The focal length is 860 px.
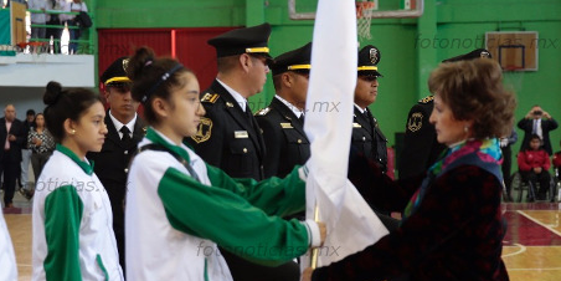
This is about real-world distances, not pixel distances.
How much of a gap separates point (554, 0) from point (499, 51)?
1.44 metres

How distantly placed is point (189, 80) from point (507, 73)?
46.4 ft

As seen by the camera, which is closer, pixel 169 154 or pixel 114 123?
pixel 169 154

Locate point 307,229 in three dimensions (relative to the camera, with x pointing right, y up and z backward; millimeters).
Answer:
(78, -258, -2522)

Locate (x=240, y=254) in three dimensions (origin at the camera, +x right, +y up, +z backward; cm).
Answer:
(-12, -33, -255)

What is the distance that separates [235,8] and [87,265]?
534 inches

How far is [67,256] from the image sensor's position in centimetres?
302

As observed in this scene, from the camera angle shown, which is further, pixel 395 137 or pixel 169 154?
pixel 395 137

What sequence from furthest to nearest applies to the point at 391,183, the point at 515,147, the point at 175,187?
1. the point at 515,147
2. the point at 391,183
3. the point at 175,187

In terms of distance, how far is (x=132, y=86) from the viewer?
2.89 meters

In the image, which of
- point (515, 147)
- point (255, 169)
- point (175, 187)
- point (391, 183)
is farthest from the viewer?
point (515, 147)

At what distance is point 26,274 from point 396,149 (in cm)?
910

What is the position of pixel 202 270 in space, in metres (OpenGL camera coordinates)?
(-0.24, -0.39, -2.64)

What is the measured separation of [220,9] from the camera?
1656 cm

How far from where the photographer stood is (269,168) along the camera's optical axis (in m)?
4.45

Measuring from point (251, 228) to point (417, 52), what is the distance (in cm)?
1403

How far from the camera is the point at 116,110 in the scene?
445cm

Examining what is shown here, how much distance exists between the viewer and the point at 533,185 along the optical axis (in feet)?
44.8

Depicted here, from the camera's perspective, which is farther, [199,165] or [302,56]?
[302,56]

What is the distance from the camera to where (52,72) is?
1570 cm

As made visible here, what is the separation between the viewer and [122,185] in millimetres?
4368

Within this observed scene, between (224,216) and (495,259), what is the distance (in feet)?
2.58

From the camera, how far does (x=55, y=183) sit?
3.20 metres
